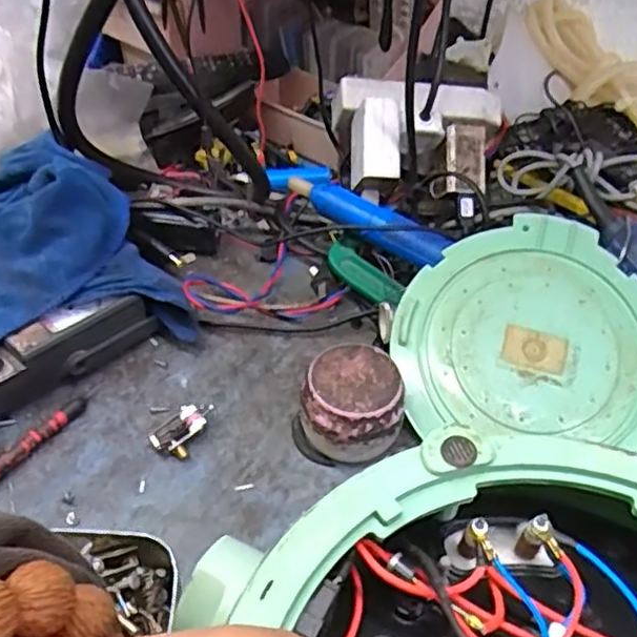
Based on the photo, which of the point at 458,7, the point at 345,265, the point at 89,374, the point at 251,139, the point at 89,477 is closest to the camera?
the point at 89,477

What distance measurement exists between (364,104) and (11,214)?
26.3 cm

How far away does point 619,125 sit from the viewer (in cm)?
65.6

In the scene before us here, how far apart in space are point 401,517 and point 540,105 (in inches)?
19.75

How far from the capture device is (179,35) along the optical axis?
2.072 ft

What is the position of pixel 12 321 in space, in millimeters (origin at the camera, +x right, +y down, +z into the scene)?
(-190, 2, 436)

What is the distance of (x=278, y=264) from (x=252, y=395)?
0.432 feet

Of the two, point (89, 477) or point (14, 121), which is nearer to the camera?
point (89, 477)

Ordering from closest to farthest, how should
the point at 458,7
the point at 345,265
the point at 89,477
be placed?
the point at 89,477 → the point at 345,265 → the point at 458,7

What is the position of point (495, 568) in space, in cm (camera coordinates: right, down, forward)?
(6.1, 8.7, 23.7)

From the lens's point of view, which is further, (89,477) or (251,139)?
(251,139)

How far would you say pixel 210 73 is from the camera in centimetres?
64.4

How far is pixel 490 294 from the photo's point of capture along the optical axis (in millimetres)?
458

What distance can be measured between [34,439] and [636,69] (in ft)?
1.90

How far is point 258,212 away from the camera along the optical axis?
573 millimetres

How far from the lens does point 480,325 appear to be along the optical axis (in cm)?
44.9

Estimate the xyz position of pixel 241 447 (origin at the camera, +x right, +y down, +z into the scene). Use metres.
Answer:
(-0.048, 0.081, 0.437)

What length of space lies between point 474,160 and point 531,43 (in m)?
0.15

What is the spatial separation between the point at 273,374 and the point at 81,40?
23.9 centimetres

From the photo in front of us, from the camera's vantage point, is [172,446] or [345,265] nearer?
[172,446]

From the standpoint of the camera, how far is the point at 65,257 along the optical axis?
0.45m

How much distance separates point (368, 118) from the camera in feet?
1.71

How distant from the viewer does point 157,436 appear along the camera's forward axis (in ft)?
1.39
